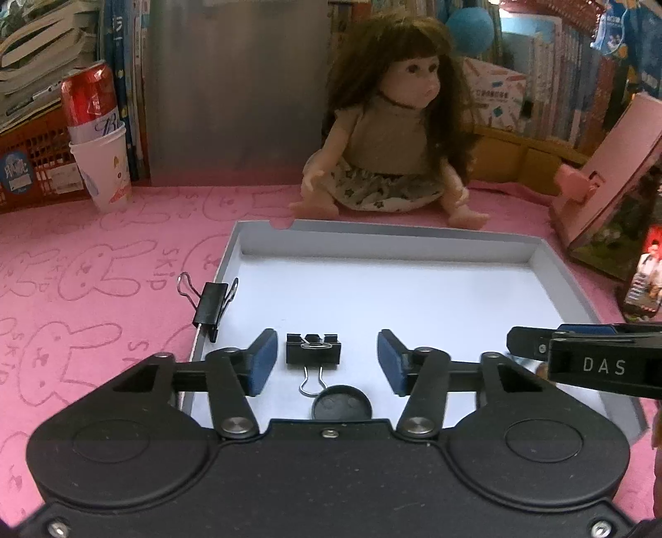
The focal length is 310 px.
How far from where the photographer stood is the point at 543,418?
5.2 centimetres

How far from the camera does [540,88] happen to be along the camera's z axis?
0.348 meters

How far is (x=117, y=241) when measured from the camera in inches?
10.54

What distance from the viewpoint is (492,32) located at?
11.87 inches

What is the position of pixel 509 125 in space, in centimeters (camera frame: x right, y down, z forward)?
(27.5, -20.8, 38.3)

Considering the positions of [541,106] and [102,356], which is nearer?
[102,356]

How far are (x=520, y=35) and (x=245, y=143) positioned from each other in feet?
1.491

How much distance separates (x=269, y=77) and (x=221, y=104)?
0.070 m

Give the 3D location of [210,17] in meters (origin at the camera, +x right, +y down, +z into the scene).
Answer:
(-0.145, -0.296, 0.267)

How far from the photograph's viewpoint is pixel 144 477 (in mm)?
38

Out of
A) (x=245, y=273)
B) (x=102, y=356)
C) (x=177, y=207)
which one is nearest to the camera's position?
(x=102, y=356)

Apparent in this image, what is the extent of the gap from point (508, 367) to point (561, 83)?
0.548 metres

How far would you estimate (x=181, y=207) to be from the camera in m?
0.321

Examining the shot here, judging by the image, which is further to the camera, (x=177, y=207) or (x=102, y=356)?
(x=177, y=207)

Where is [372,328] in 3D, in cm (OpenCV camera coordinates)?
(3.0, 4.9, 21.5)

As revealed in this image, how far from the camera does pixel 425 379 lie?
0.081m

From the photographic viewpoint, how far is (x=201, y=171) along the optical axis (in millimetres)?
366

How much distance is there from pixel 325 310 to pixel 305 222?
0.249 ft

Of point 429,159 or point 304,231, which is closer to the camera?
point 304,231

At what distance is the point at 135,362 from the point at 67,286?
131mm

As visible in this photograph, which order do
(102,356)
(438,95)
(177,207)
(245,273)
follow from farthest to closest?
(177,207) → (438,95) → (245,273) → (102,356)

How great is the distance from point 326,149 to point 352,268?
0.466ft

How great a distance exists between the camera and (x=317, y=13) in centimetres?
28.4
